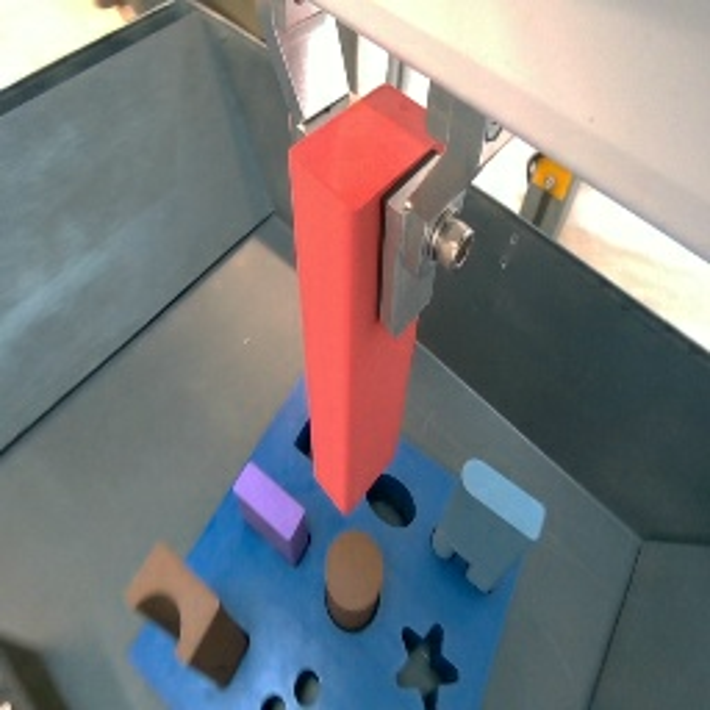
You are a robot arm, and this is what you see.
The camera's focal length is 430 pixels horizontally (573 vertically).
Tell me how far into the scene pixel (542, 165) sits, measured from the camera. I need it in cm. 40.6 centimetres
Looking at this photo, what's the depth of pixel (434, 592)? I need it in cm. 33.9 centimetres
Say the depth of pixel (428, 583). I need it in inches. 13.5 inches
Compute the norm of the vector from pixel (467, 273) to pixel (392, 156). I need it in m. 0.331 metres
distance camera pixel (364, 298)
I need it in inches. 5.4 inches
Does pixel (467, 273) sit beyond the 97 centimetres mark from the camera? no
